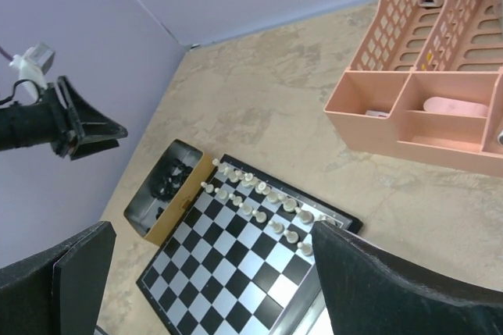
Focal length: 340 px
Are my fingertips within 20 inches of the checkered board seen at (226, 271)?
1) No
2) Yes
2)
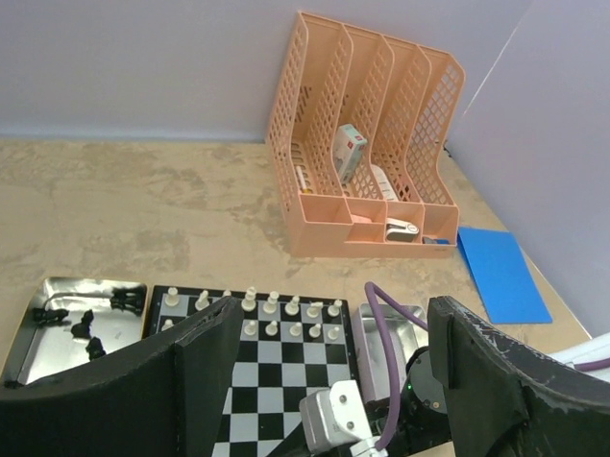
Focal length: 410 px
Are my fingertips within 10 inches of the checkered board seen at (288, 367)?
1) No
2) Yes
1)
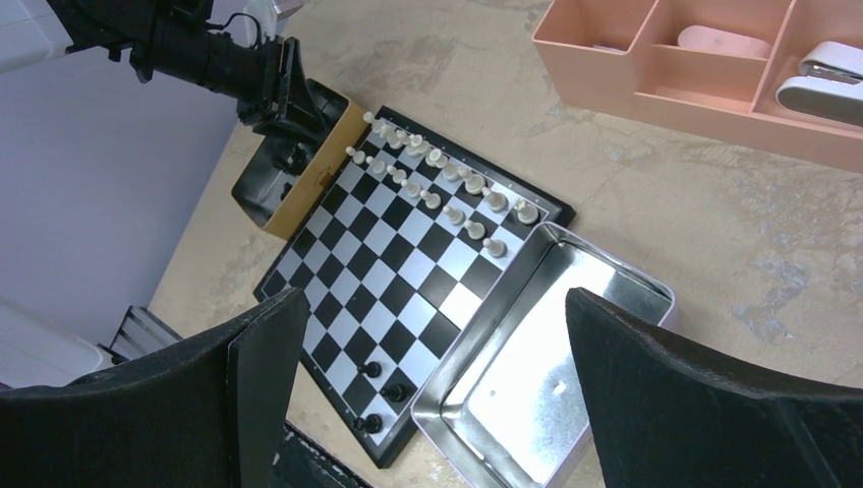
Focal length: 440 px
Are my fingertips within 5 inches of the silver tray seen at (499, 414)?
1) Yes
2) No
2)
